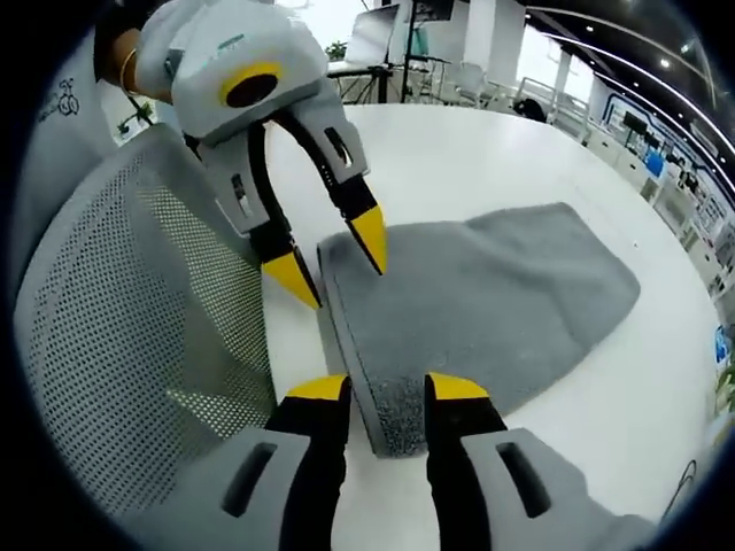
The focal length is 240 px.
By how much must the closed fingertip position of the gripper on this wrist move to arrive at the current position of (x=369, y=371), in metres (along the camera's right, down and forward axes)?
(-0.018, 0.010, 0.014)

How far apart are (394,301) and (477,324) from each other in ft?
0.21

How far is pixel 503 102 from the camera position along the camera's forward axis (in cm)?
233.3

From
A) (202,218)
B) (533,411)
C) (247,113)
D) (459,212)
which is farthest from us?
(459,212)

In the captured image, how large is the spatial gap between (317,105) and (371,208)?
0.243 feet

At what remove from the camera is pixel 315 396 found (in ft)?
0.28

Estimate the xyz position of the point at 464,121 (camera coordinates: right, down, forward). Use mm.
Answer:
(222, -384, 528)

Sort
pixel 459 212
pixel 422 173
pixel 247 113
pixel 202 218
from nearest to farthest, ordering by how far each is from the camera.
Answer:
pixel 247 113
pixel 202 218
pixel 459 212
pixel 422 173

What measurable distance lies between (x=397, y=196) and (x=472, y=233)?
0.10m

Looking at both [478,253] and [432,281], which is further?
[478,253]

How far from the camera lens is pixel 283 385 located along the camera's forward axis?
0.14 metres

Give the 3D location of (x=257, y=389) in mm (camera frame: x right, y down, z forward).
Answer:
(-85, 85, 137)

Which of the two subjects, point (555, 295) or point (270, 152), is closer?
point (555, 295)

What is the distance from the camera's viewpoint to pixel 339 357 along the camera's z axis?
156 mm

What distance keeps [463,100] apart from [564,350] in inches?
128.60

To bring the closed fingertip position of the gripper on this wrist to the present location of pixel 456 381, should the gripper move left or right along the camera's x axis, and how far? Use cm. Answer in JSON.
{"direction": "right", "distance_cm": 2.2}

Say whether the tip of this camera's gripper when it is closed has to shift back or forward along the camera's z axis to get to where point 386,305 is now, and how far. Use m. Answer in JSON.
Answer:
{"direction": "forward", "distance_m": 0.046}

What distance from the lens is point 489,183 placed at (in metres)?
0.31

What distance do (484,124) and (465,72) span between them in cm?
312.9

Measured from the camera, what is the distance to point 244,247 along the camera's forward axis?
20.7 cm

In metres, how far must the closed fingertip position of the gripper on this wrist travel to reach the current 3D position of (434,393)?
0.04

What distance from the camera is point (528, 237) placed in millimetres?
241

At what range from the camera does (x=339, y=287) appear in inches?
7.11

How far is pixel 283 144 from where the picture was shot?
380mm

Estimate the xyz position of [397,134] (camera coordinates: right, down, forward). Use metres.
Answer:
(0.034, -0.249, 0.409)

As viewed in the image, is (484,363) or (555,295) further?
(555,295)

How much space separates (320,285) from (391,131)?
1.212 feet
